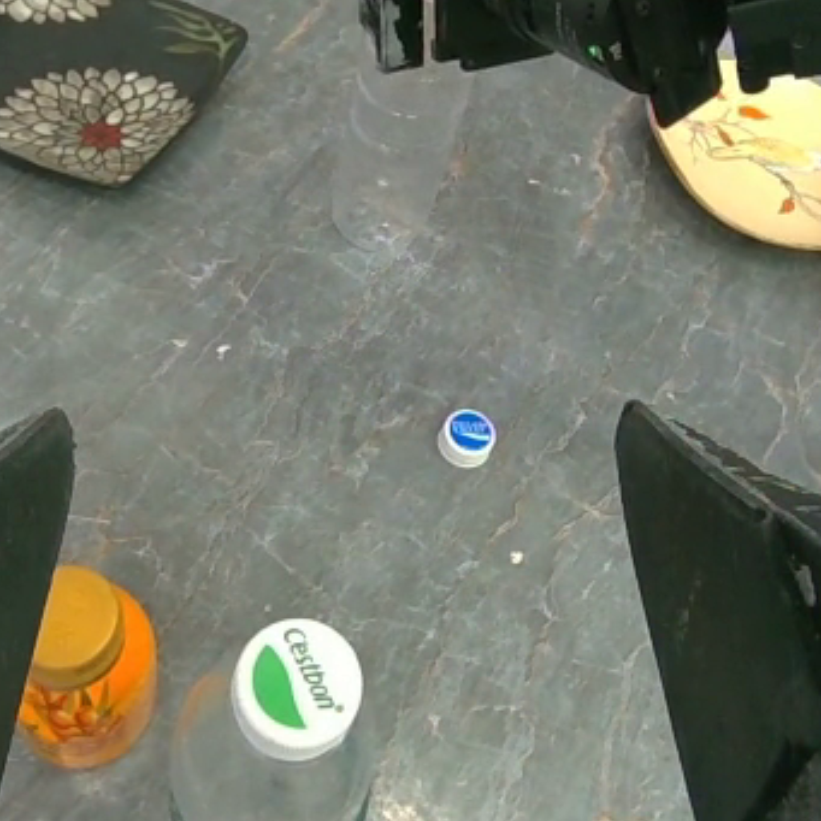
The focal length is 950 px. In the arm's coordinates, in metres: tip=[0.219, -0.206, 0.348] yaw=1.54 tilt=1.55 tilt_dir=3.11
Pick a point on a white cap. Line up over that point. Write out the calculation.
White cap: pixel (297, 684)
Where the gripper would land: (287, 659)
Gap right in the image ≈ 0.002 m
Gap up in the image ≈ -0.006 m
Image right, in the arm's axes = (cos(yaw), sin(yaw)) = (cos(1.54), sin(1.54)) = (0.031, 1.000)
Image up, in the arm's axes = (-sin(yaw), cos(yaw)) = (-1.000, 0.031)
Move = gap right * image right + gap up * image up = 0.002 * (0.031, 1.000) + (-0.006) * (-1.000, 0.031) = (0.006, 0.002) m
New position = tip + move = (0.219, -0.206) + (0.006, 0.002) = (0.225, -0.204) m
Distance to move = sqrt(0.006^2 + 0.002^2) = 0.006 m
Lined up before moving (within 0.02 m)? 0.006 < 0.02, so yes
